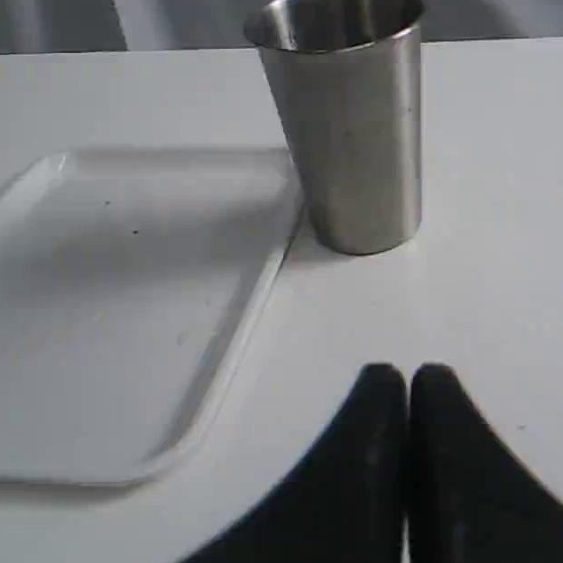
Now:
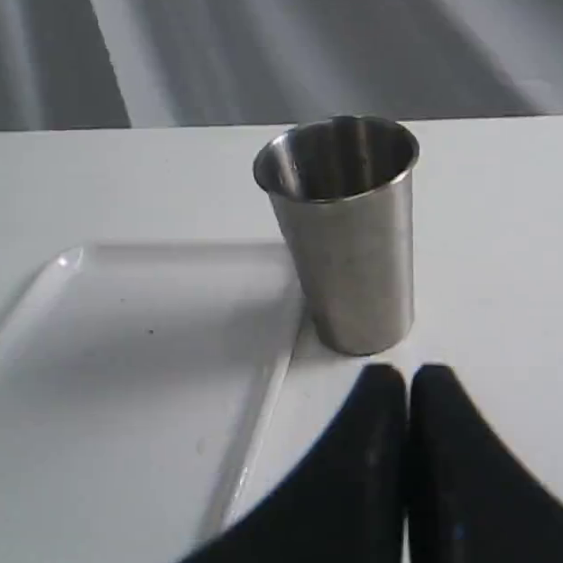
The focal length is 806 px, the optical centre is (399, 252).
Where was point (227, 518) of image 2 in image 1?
[204, 408]
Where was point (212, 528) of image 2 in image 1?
[188, 415]
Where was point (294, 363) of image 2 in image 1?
[288, 261]
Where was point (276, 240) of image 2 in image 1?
[275, 144]
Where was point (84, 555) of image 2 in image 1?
[44, 445]
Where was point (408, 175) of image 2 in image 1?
[415, 31]
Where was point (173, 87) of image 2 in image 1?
[177, 32]
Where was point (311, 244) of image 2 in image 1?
[307, 113]
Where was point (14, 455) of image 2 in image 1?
out of view
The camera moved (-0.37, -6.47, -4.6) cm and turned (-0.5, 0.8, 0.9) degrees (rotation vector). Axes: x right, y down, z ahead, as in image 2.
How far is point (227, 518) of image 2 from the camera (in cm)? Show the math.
Match in image 1: (204, 408)
Lens distortion: small
Corrected for the turn = (204, 408) rotated by (0.5, -0.8, -0.9) degrees = (195, 404)
Shift in y = 404 - 518 = -114 px
Pixels from centre = 404 - 252 = 152 px
Depth = (focal length · move down - pixels from centre · move ahead) / shift = (806 · (-6.47) - 152 · (-4.6)) / (-114) = (-5214.82 - (-699.2)) / (-114) = -4515.62 / (-114) = 39.6 cm
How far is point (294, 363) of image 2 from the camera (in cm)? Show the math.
Match in image 1: (288, 261)
Lens distortion: small
Corrected for the turn = (288, 261) rotated by (0.5, -0.8, -0.9) degrees = (277, 256)
Shift in y = 256 - 363 = -107 px
Pixels from centre = 256 - 252 = 4 px
Depth = (focal length · move down - pixels from centre · move ahead) / shift = (806 · (-6.47) - 4 · (-4.6)) / (-107) = (-5214.82 - (-18.4)) / (-107) = -5196.42 / (-107) = 48.6 cm
